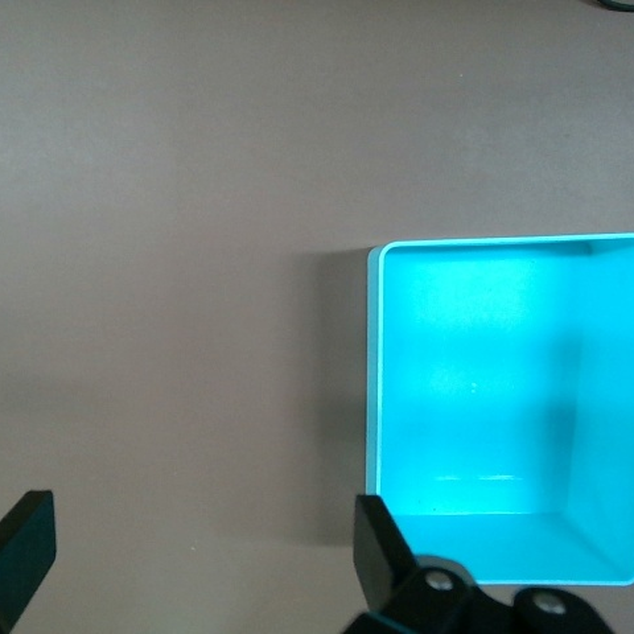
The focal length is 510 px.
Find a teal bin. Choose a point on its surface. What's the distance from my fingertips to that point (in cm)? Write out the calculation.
Where the fingertips would meet: at (209, 505), depth: about 16.4 cm
Teal bin: at (514, 375), depth: about 53.4 cm
Forward = object depth - fingertip depth = 53.4 - 16.4 = 37.0 cm
Right of the fingertips: about 29.6 cm
Down from the fingertips: about 0.0 cm
Straight-line distance = sqrt(forward^2 + right^2 + down^2) = sqrt(37.0^2 + 29.6^2 + 0.0^2) = 47.4 cm
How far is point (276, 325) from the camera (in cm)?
53.9
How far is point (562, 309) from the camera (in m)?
0.519
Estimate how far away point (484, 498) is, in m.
0.559
